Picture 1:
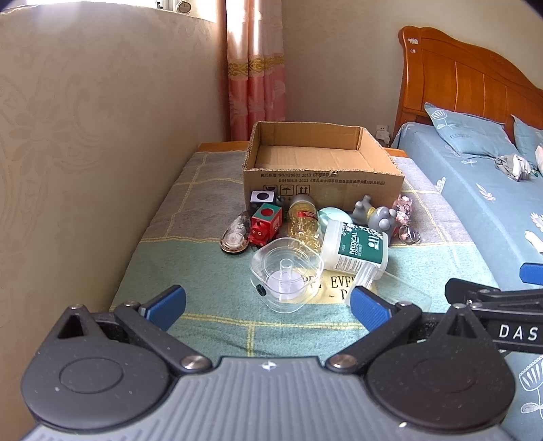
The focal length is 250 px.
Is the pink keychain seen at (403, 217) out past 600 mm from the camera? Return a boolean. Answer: False
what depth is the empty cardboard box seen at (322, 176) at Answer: Approximately 356 mm.
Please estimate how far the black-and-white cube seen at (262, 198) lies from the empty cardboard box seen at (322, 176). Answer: Approximately 94 mm.
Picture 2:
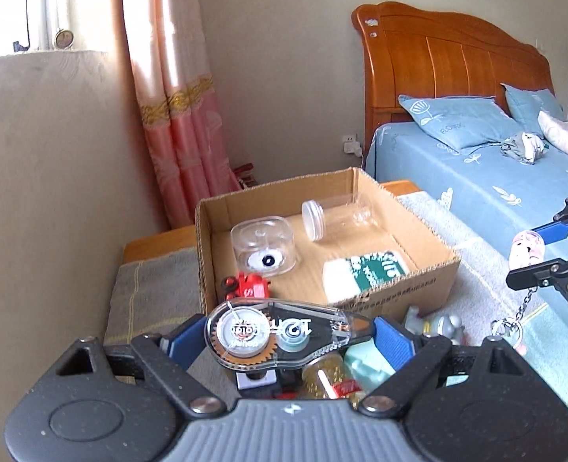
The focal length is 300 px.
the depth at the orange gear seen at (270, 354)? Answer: Approximately 116 mm.
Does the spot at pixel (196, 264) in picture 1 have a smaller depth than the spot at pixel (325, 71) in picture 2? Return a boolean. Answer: True
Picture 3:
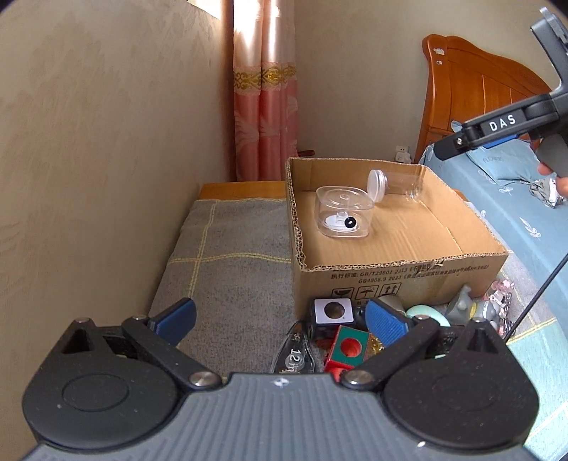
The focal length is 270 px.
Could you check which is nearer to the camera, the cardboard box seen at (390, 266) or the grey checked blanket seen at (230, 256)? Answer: The cardboard box.
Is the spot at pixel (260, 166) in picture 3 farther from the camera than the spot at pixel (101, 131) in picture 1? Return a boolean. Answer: True
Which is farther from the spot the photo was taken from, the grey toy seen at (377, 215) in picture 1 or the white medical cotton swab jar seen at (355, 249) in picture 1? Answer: The grey toy.
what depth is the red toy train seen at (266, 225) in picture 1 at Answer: Approximately 322 mm.
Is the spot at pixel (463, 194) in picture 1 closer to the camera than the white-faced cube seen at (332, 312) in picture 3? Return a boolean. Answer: False
